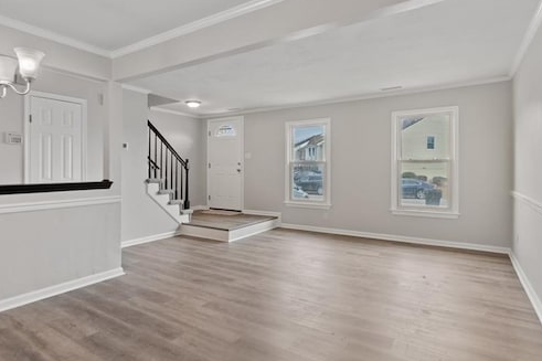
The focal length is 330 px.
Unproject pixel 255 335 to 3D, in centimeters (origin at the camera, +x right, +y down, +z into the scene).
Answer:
(-13, 118, 255)

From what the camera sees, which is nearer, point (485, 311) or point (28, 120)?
point (485, 311)

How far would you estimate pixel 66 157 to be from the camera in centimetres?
447

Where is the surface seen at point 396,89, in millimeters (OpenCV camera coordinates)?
(2100, -1534, 5724)

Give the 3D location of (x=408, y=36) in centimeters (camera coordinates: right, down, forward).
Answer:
(137, -145, 341)

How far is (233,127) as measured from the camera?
7.85 metres

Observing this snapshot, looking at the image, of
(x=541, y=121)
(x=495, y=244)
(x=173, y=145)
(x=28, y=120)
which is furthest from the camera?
(x=173, y=145)

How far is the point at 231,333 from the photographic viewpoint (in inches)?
101

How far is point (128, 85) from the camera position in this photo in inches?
202

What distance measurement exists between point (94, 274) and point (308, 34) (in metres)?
3.35

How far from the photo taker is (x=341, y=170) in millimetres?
6513

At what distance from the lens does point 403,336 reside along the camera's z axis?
2.61 m

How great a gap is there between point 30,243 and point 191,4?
2.70 m

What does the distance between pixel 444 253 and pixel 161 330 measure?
432 cm

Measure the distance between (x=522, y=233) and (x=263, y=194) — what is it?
459cm

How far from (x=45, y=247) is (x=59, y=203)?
0.45 m

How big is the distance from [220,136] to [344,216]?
140 inches

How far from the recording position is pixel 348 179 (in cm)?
645

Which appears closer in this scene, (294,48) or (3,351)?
(3,351)

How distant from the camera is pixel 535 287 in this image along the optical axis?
3300mm

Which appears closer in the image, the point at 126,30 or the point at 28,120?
the point at 126,30

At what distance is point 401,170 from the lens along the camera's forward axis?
596 cm

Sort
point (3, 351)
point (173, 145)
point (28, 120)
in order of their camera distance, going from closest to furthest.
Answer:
point (3, 351) < point (28, 120) < point (173, 145)
